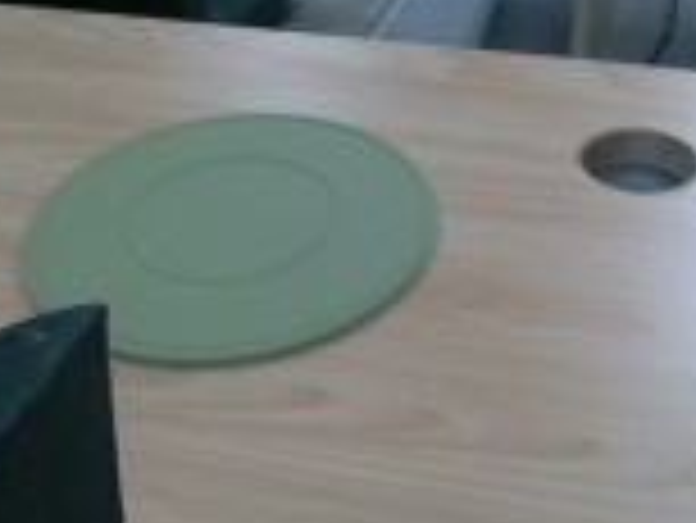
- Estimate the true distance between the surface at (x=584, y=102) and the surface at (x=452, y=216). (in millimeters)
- 107 mm
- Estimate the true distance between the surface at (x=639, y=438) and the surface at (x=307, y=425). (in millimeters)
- 101 mm
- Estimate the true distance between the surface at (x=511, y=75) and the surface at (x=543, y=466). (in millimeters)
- 243 mm
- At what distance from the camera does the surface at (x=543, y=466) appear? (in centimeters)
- Close to 28.6 cm.
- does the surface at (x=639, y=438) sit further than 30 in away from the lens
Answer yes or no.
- no
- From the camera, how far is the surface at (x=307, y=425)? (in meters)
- Close to 0.305 m.
